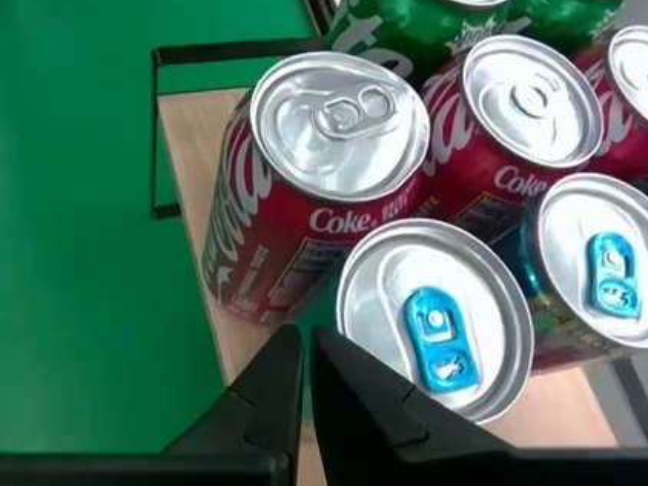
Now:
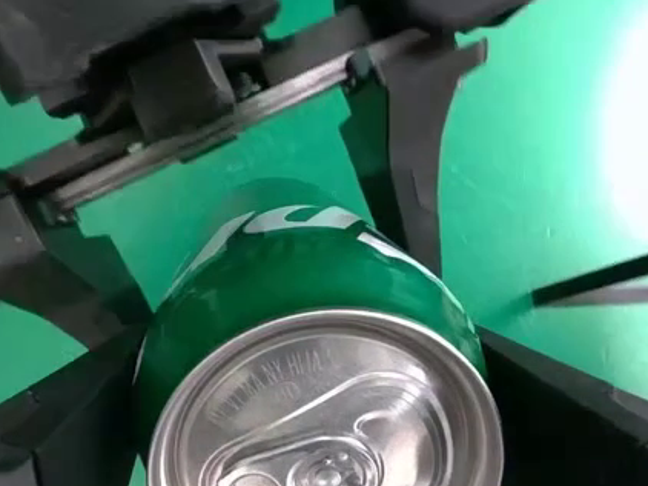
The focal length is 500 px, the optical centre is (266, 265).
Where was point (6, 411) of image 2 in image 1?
on the gripper
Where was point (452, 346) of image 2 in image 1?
moved
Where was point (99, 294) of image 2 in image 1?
moved
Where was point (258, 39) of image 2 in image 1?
out of view
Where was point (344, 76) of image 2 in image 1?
out of view
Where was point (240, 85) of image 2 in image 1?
out of view
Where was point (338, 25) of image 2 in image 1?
out of view
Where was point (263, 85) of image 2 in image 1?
out of view
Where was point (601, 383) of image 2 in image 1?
on the gripper
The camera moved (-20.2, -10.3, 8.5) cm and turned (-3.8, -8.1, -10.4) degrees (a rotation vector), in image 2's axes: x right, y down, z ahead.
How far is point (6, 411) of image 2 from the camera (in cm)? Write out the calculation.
In image 1: it moves with the camera, so can't triangulate
Depth ≈ 6.8 cm
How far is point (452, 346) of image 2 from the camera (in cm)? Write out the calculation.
In image 1: it moved, so can't triangulate
Depth ≈ 7.7 cm
